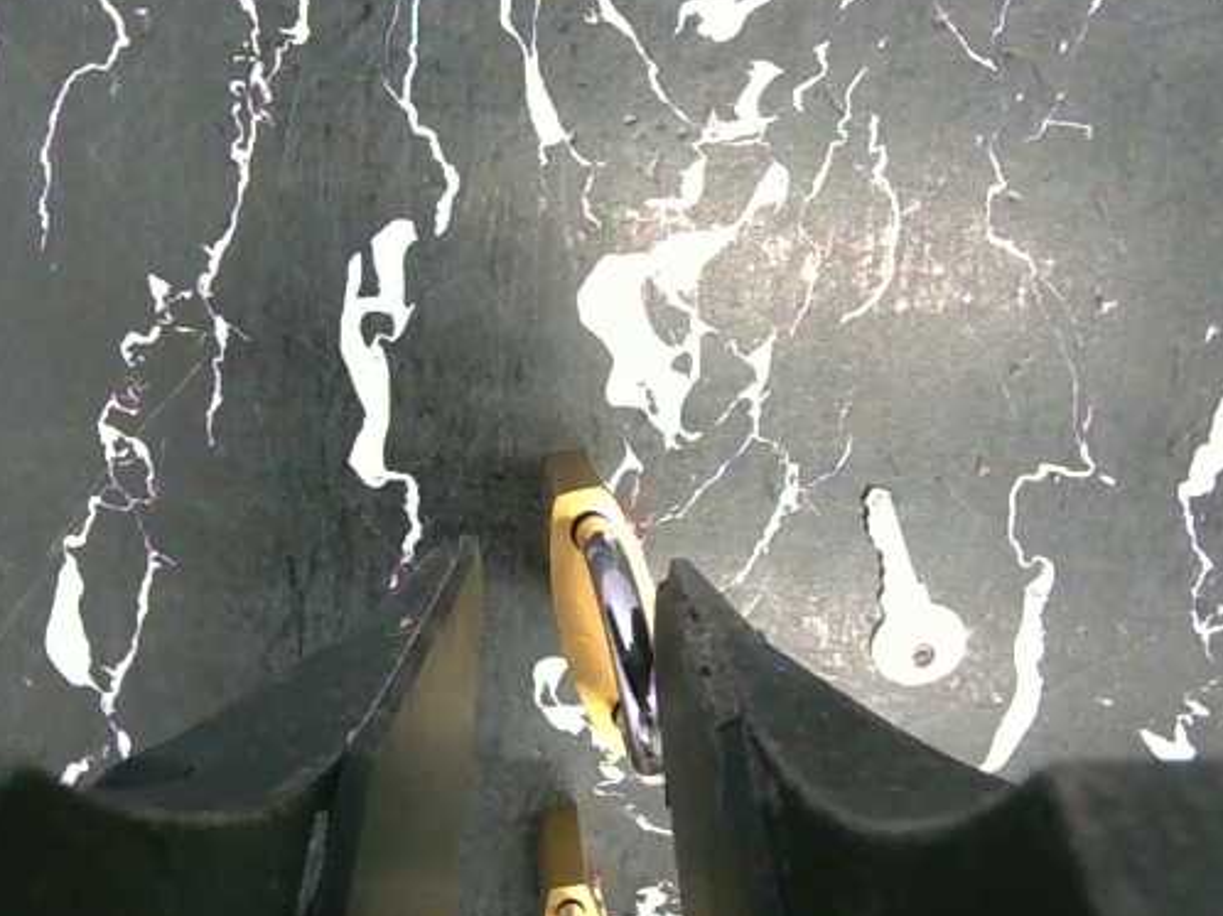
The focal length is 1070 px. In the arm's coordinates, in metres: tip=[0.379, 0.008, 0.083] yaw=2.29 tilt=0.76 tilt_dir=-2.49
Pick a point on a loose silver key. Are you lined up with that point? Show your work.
Loose silver key: pixel (907, 595)
Where the gripper would land, going straight down: (552, 533)
Offset right in the image: about 0.076 m
Offset up in the image: about -0.021 m
Image right, in the arm's axes = (cos(yaw), sin(yaw)) = (cos(2.29), sin(2.29)) = (-0.659, 0.752)
Image up, in the arm's axes = (-sin(yaw), cos(yaw)) = (-0.752, -0.659)
Move = offset right * image right + offset up * image up = 0.076 * (-0.659, 0.752) + (-0.021) * (-0.752, -0.659) = (-0.034, 0.071) m
New position = tip + move = (0.379, 0.008) + (-0.034, 0.071) = (0.345, 0.079) m
Length of the move = sqrt((-0.034)^2 + 0.071^2) = 0.079 m
Lined up (within 0.02 m)? 0.079 >= 0.02, so no
